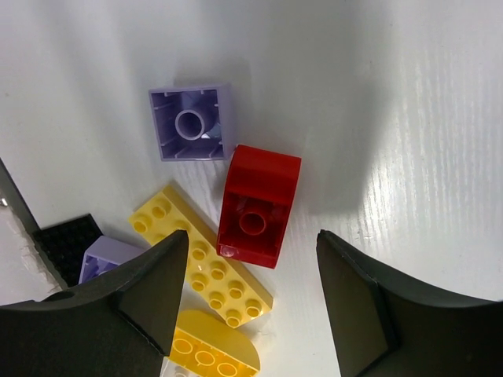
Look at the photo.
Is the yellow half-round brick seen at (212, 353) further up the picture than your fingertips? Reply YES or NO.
NO.
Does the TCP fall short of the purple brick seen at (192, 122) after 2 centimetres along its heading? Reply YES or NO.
YES
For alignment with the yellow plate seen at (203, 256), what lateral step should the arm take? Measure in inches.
Probably 1.1 inches left.
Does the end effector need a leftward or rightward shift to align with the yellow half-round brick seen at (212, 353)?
Pretty sure it's left.
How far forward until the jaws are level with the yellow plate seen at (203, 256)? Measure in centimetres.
About 0.7 centimetres, forward only.
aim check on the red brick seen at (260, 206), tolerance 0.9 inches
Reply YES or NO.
YES
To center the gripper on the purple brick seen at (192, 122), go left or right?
Pretty sure it's left.
